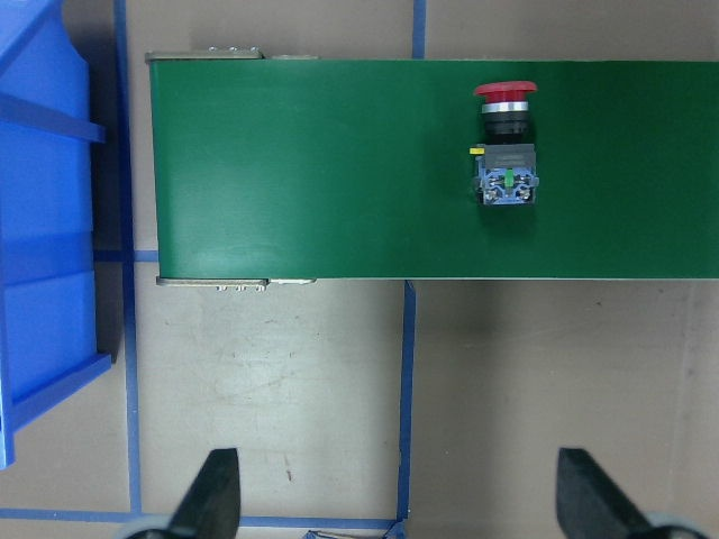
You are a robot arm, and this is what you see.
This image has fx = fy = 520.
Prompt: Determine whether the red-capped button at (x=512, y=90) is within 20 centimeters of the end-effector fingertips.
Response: no

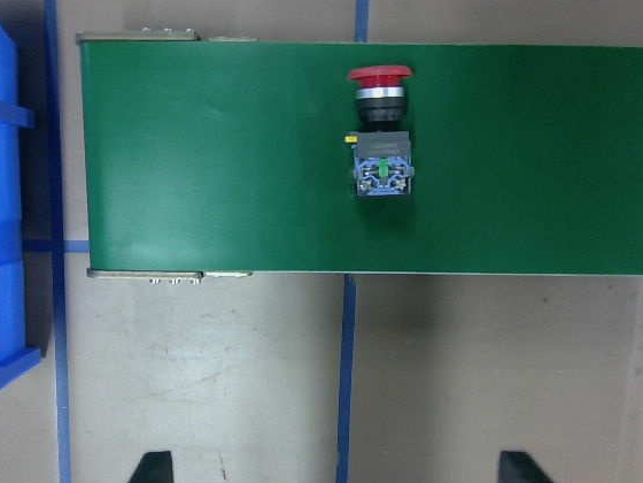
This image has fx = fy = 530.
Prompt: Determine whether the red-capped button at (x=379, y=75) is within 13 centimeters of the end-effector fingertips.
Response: no

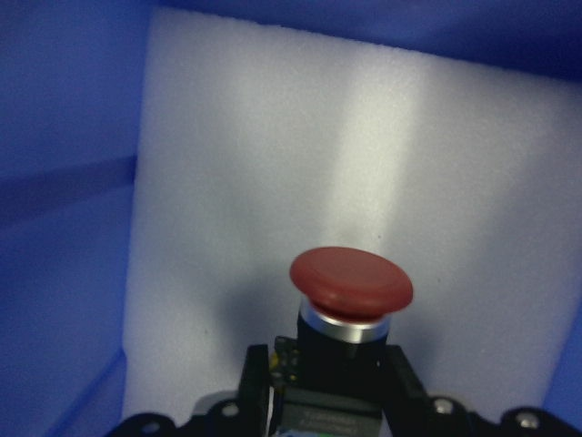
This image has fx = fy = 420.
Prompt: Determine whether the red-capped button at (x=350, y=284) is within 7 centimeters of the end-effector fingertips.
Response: yes

